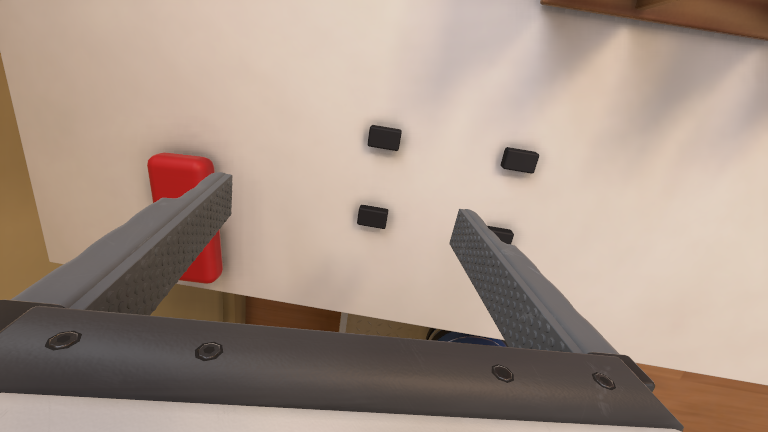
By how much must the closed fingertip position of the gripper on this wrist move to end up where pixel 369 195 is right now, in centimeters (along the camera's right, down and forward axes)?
(0.7, -1.7, 13.3)

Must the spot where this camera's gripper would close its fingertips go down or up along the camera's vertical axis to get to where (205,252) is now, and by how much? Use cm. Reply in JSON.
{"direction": "down", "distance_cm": 3.8}

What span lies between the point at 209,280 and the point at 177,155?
125 millimetres

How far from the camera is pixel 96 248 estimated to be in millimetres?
107

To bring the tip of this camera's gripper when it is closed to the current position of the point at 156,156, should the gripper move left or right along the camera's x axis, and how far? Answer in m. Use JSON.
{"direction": "left", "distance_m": 0.182}

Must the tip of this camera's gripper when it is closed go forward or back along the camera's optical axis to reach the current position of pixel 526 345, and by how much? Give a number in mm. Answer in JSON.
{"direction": "back", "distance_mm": 80}

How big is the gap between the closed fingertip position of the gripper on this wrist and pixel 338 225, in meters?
0.149

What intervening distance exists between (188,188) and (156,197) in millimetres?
34

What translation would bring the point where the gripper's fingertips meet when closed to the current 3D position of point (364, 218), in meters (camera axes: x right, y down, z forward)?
(0.002, 0.005, 0.131)

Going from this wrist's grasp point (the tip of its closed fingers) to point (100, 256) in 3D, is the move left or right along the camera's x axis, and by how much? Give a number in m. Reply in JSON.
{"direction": "left", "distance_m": 0.062}

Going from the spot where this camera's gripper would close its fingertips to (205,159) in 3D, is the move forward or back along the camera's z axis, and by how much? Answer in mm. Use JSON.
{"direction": "forward", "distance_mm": 118}

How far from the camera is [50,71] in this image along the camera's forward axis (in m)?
0.319

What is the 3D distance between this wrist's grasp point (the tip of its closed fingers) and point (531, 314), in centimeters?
11.5

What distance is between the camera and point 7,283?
1.619 ft

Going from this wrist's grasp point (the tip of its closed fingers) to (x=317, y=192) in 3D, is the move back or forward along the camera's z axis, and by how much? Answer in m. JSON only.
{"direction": "forward", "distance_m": 0.135}

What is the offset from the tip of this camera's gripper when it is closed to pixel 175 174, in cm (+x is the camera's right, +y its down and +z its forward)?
(-16.4, -3.4, 10.9)

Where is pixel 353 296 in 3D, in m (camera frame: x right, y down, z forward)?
(-0.033, 0.087, 0.384)

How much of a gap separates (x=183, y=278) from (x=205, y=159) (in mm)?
125

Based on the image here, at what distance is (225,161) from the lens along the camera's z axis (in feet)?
1.108

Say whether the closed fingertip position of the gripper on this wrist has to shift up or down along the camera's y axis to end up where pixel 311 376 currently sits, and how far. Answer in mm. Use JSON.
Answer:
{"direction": "down", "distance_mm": 32}
